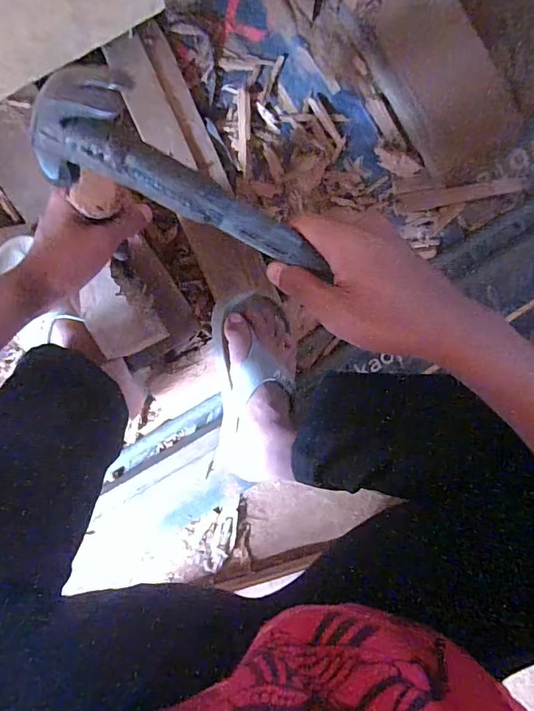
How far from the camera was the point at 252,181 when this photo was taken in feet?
2.348

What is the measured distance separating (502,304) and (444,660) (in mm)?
572

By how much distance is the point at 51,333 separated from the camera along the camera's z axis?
58.9cm

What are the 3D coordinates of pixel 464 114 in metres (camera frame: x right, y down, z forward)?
(0.287, -0.351, 0.687)

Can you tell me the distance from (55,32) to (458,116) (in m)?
0.555

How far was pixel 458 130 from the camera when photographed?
0.698m

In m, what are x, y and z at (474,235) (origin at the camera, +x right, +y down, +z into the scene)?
(0.315, -0.181, 0.709)

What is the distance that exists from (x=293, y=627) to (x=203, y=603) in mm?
170

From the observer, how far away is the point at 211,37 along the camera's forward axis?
2.298 ft

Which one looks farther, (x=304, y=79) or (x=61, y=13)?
(x=304, y=79)

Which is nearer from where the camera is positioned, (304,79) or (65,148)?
(65,148)

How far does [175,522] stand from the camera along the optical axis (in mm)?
767

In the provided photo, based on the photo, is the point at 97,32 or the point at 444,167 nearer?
the point at 97,32

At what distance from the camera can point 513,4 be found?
0.675 meters

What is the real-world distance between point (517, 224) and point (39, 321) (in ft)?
2.289

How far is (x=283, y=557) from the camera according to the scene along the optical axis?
0.752m

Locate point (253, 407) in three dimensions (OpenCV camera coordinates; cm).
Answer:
(-1.8, 6.9, 60.9)

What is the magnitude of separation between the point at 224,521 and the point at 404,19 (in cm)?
79.8

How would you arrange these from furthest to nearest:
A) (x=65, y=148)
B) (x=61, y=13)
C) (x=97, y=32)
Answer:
(x=97, y=32) > (x=61, y=13) > (x=65, y=148)

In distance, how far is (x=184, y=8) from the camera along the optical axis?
0.709 meters

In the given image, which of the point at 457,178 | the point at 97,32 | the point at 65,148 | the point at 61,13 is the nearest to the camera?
the point at 65,148

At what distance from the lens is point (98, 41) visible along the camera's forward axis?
624 millimetres

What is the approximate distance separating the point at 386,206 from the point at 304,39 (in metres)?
0.277
